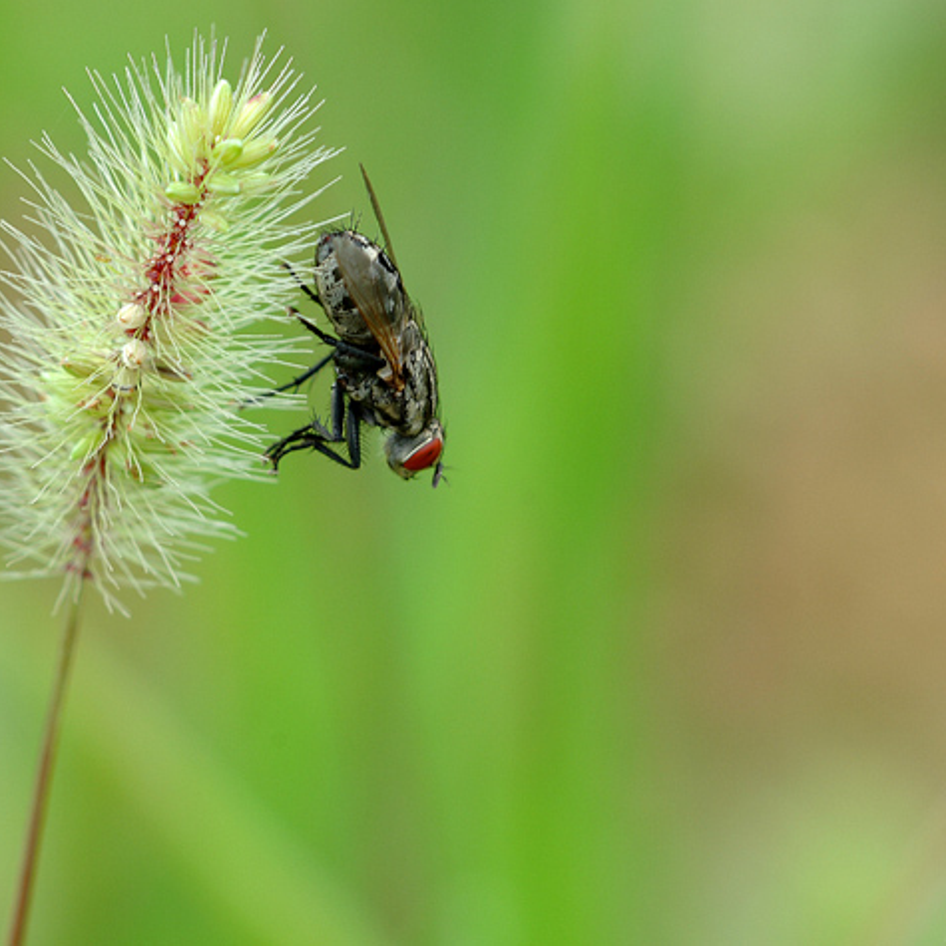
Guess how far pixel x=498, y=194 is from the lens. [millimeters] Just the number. 79
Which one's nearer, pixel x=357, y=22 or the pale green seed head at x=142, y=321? pale green seed head at x=142, y=321
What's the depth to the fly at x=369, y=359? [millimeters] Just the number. 75
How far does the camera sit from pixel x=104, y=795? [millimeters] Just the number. 78
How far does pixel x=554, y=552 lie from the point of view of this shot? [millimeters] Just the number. 76
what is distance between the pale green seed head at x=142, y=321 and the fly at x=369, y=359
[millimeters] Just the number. 16
